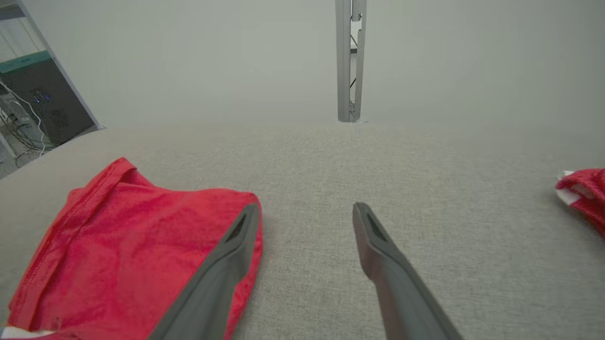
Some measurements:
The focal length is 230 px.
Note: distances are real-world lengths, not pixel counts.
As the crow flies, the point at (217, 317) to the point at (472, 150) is 0.357 m.
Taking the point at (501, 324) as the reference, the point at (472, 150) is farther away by 0.155 m.
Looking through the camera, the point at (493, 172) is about 0.265 m away.
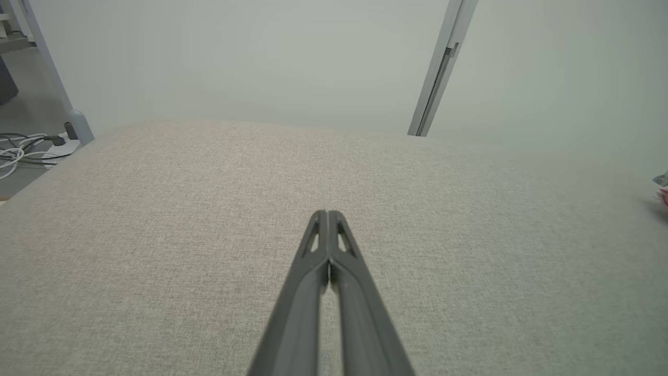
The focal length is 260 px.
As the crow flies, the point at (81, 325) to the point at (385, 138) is 0.431 m.
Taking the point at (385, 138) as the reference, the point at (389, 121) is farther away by 0.320 m.
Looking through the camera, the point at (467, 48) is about 0.660 m away.
